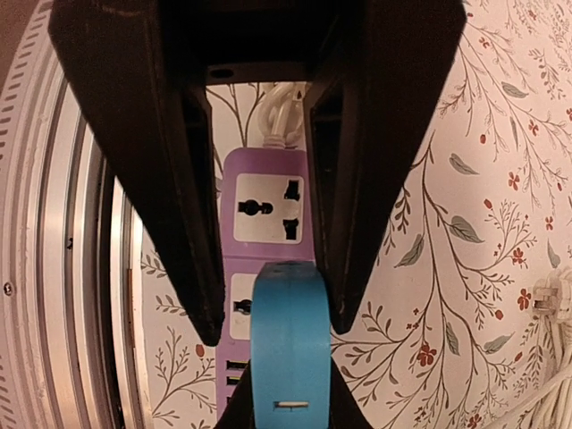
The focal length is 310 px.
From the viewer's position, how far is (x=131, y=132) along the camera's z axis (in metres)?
0.044

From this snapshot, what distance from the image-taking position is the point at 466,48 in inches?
7.96

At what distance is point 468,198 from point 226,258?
165 millimetres

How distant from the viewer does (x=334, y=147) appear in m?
0.088

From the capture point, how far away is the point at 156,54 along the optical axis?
0.038 m

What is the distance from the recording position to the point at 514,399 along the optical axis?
172mm

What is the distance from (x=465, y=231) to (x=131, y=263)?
0.226 m

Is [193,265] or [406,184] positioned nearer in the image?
[193,265]

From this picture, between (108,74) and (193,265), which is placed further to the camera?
(193,265)

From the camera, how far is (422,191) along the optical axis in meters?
0.186

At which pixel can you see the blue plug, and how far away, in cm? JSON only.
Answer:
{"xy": [288, 357], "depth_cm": 5.9}

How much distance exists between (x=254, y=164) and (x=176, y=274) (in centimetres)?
9.9

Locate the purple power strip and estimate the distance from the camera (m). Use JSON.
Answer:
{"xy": [264, 210], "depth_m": 0.150}

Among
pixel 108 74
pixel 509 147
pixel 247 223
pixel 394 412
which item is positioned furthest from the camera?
pixel 509 147

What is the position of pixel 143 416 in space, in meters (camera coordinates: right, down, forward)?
(-0.102, 0.144, 0.166)

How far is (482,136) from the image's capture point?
0.634 ft

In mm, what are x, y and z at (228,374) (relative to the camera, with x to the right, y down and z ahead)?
(-30, 83, 139)

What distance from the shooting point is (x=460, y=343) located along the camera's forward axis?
0.577 feet

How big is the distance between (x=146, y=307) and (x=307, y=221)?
0.370 feet
